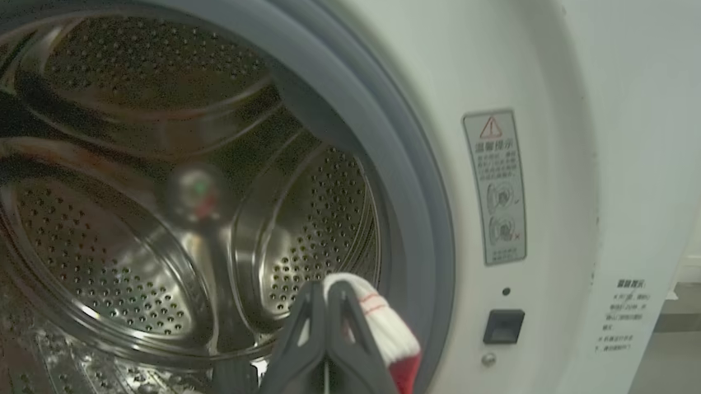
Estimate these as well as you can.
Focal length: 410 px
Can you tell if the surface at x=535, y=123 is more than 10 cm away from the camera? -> Yes
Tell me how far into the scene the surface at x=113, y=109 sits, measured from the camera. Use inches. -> 15.5 in
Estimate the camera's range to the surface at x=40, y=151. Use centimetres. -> 39.8 cm
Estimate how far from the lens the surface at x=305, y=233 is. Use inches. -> 18.9 in
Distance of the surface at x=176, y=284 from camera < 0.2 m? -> No
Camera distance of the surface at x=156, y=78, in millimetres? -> 395 mm
